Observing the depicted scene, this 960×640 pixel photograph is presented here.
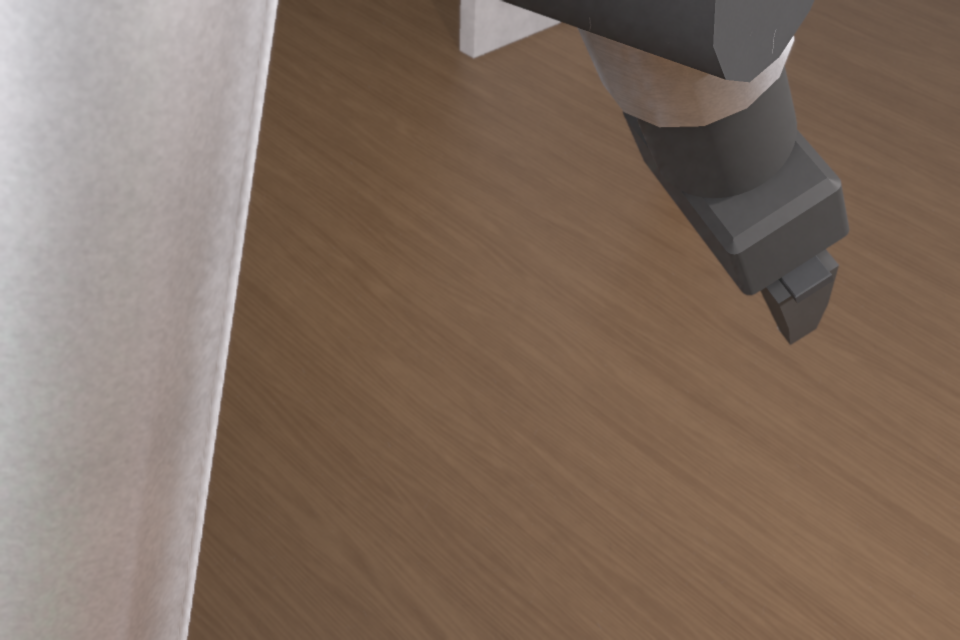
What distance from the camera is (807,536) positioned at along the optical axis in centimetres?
165.6

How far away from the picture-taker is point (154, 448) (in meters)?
0.172

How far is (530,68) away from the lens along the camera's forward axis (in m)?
2.649

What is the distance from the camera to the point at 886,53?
275.3cm

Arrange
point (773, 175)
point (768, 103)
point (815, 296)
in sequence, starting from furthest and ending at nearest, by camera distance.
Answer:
point (815, 296), point (773, 175), point (768, 103)

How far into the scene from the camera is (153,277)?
0.518 feet

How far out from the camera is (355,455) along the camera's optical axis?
1.747 m

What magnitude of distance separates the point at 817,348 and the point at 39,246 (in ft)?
6.261

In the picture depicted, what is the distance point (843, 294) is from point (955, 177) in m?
0.485

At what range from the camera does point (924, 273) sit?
2.121 metres

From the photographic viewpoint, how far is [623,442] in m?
1.783

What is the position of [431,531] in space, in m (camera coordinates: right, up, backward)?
(-0.066, -0.287, -1.643)

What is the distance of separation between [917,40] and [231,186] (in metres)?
2.911

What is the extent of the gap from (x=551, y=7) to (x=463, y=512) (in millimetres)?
1392

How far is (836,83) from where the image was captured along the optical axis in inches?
103.86

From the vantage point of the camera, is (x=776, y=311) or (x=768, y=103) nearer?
(x=768, y=103)

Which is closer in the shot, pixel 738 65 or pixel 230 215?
pixel 230 215

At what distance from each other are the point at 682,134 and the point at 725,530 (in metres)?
1.350

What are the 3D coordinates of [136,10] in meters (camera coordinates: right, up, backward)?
(-0.040, 0.036, -0.140)

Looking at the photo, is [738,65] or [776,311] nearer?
[738,65]

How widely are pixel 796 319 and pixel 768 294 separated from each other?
0.024 metres

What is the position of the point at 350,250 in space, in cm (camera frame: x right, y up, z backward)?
(-22.7, 12.2, -212.3)

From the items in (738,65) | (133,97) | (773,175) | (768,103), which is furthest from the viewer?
(773,175)
